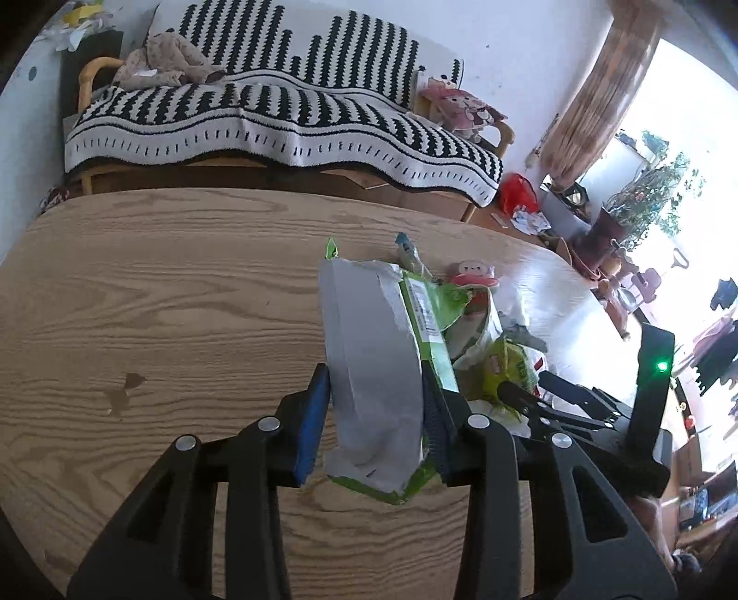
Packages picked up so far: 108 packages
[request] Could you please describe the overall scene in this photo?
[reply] A black gripper is holding a white and green package above a wooden table, with some other packages and small items nearby. Behind the table is a seat draped with a black and white cover. A bright window area with a curtain and a potted plant is on the right.
[request] Report the depth value at the wooden table at (162, 300). Use cm. A rough figure will do. Write numbers in words.
[reply] twenty centimetres
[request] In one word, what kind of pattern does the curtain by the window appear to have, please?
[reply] Checked
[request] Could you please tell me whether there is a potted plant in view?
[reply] Yes, there is a potted plant on the right.
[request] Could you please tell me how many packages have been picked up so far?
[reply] So far, 108 packages have been picked up.
